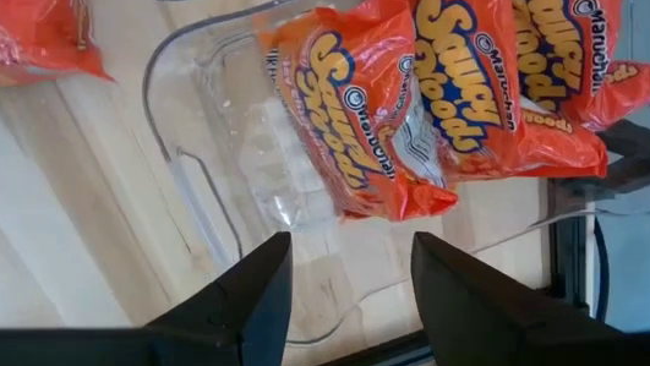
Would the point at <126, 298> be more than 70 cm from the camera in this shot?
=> No.
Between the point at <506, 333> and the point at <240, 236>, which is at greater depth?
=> The point at <240, 236>.
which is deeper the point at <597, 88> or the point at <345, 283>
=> The point at <345, 283>.
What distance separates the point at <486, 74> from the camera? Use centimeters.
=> 18.5 cm.
